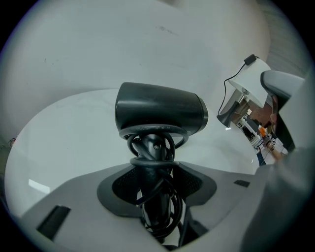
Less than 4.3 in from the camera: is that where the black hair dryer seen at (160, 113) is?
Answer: yep
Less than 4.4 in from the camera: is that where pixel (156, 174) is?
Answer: yep
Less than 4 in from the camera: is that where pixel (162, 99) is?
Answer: yep
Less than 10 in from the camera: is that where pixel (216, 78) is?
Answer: nope
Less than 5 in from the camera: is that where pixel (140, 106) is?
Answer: yep
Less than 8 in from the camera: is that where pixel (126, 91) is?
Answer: yep
